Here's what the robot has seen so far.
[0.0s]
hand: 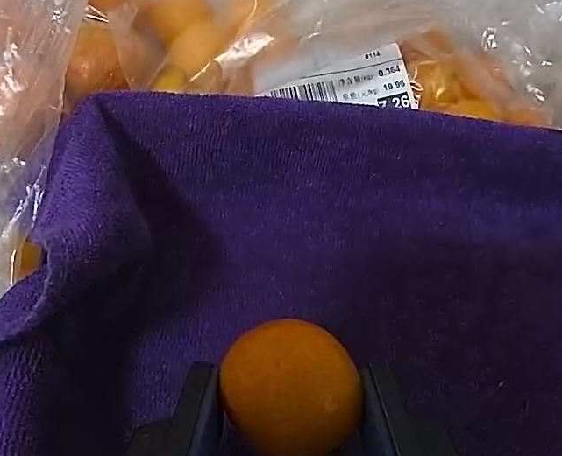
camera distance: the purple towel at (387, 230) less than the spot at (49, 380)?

no

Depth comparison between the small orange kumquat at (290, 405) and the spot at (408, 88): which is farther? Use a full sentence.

Comparing how far the small orange kumquat at (290, 405) and the spot at (408, 88) are from the camera, the farther is the spot at (408, 88).

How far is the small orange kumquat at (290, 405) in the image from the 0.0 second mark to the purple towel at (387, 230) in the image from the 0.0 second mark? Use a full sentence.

The segment joining the small orange kumquat at (290, 405) in the image from the 0.0 second mark and the purple towel at (387, 230) in the image from the 0.0 second mark has a length of 9.3 centimeters.

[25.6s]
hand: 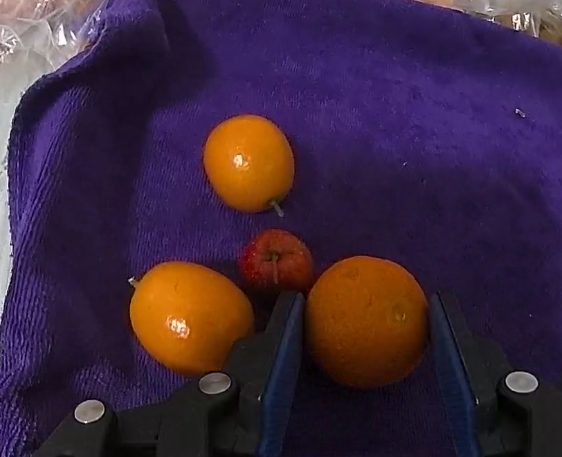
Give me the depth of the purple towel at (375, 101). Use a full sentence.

From the look of it, the purple towel at (375, 101) is 19.2 centimeters from the camera.

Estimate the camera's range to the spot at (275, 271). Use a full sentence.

The spot at (275, 271) lies at roughly 12.7 centimeters from the camera.

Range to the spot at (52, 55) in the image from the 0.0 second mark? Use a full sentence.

Seen from the camera, the spot at (52, 55) in the image from the 0.0 second mark lies at a depth of 15.7 centimeters.

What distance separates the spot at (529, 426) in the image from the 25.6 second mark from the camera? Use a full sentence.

From the look of it, the spot at (529, 426) in the image from the 25.6 second mark is 6.0 centimeters from the camera.

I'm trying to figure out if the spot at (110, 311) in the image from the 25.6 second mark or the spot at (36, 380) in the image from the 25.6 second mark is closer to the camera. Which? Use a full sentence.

In the depth comparison of the spot at (110, 311) in the image from the 25.6 second mark and the spot at (36, 380) in the image from the 25.6 second mark, the closer one is the spot at (36, 380) in the image from the 25.6 second mark.

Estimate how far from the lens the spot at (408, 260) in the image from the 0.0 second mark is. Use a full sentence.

The z-distance from the camera to the spot at (408, 260) in the image from the 0.0 second mark is 17.7 centimeters.

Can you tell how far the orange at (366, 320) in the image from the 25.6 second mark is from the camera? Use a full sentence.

From the lens, the orange at (366, 320) in the image from the 25.6 second mark is about 10.6 centimeters away.

